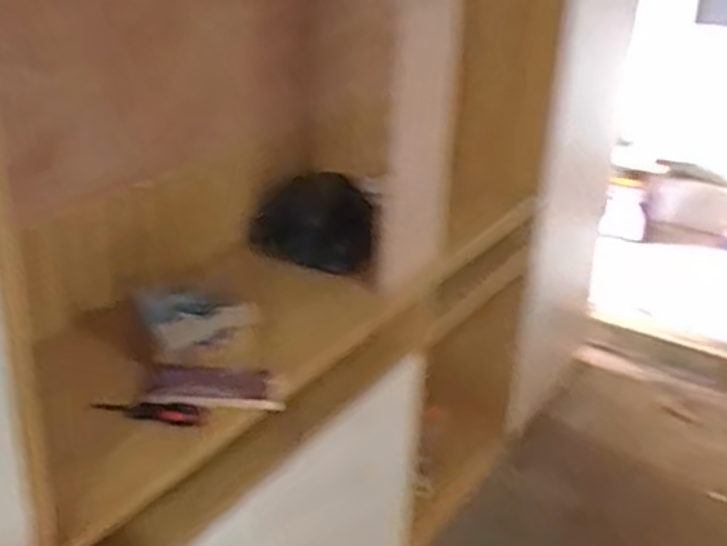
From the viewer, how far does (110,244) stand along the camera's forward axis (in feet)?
5.817

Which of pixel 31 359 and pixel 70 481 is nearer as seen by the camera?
pixel 70 481

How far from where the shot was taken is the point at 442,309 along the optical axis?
2049 millimetres

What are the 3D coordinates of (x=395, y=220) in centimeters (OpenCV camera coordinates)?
(6.8, -11.3, 181.8)

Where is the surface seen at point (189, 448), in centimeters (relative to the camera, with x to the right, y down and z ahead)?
(-26.6, 26.8, 130.4)

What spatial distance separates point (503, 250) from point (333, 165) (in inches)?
19.64

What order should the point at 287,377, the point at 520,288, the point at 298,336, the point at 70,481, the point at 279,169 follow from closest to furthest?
the point at 70,481
the point at 287,377
the point at 298,336
the point at 279,169
the point at 520,288

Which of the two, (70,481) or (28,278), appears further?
(28,278)

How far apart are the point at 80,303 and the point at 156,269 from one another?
17.7 cm

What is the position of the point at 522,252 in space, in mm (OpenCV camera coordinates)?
(395, -51, 2127)

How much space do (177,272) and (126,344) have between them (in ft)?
1.250

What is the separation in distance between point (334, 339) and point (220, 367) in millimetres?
226

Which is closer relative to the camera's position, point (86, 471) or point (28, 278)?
point (86, 471)

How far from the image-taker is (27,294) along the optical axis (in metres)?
1.697

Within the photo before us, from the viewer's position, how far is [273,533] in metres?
1.567

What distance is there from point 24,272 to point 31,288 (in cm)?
4.1

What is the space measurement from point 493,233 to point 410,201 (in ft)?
1.180

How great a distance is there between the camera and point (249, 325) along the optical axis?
1516mm

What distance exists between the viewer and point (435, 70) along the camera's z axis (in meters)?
1.638

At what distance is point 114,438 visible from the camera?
4.454 feet

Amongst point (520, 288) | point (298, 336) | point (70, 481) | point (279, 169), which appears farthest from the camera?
point (520, 288)

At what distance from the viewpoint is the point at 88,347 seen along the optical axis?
5.043ft

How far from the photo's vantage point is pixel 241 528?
1.474m
